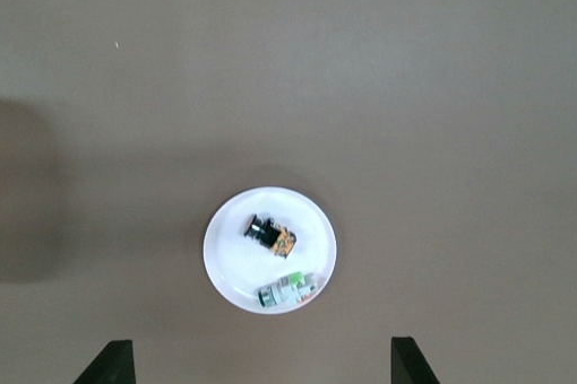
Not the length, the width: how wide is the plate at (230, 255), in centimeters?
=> 18.2 centimeters
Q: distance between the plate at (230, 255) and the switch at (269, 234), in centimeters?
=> 7.2 centimeters
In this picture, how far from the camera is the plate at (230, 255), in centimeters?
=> 62.1 centimeters
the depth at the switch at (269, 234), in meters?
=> 0.593 meters
